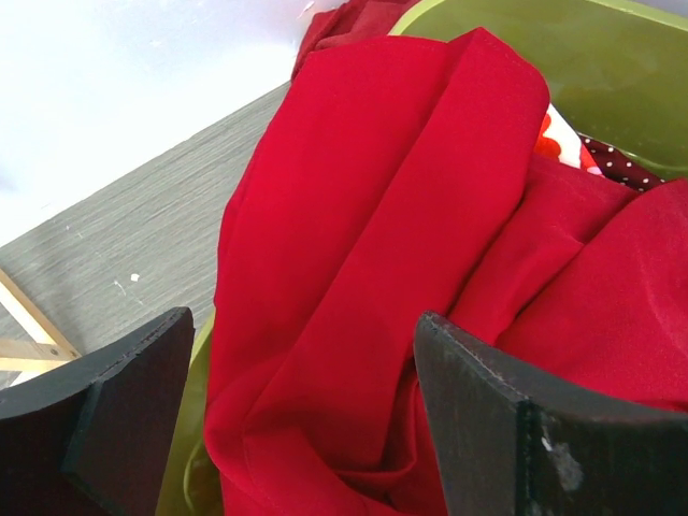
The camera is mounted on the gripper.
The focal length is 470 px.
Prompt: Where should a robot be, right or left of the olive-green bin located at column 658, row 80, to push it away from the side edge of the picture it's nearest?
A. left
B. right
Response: B

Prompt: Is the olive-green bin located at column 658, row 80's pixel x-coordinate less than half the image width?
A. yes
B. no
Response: B

